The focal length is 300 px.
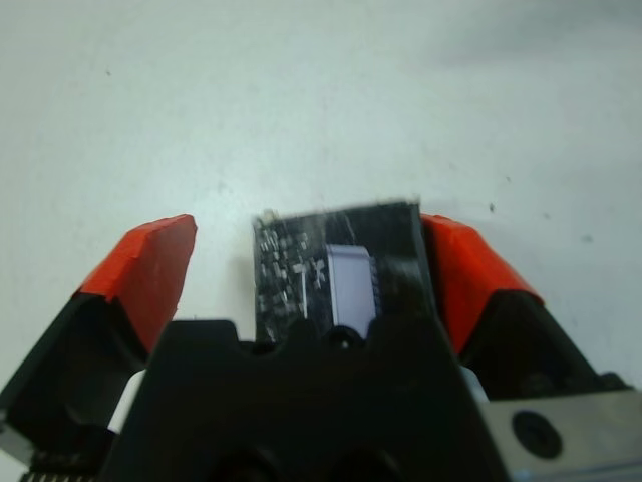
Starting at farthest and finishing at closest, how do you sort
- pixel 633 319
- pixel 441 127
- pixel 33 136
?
1. pixel 33 136
2. pixel 441 127
3. pixel 633 319

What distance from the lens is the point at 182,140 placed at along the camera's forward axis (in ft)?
0.418

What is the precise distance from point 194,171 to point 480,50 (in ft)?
0.399

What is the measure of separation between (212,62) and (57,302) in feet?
0.394

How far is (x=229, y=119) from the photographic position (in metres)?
0.126

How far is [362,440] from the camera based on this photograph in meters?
0.042

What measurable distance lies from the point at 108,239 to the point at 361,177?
10.1 centimetres

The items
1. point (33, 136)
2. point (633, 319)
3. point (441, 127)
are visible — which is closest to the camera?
point (633, 319)

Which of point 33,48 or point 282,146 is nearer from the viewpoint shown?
point 282,146

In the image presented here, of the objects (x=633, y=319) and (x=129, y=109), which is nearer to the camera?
(x=633, y=319)

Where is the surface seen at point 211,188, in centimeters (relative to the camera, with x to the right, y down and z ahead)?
(-3.6, -2.5, 11.8)

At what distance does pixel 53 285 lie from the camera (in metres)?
0.119

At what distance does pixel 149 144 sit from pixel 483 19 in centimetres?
14.7

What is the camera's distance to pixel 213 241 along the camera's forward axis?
112mm

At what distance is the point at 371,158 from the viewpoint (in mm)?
111

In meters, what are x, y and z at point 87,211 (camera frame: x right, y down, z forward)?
(-0.089, -0.017, 0.126)

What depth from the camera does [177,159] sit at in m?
0.125

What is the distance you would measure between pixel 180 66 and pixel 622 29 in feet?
0.606

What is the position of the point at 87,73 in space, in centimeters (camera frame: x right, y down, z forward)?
(-10.8, -9.0, 15.1)

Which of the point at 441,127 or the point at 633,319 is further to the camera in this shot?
the point at 441,127

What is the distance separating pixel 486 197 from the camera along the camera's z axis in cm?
10.0

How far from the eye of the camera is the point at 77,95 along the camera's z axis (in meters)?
0.148

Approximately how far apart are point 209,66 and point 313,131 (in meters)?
0.062
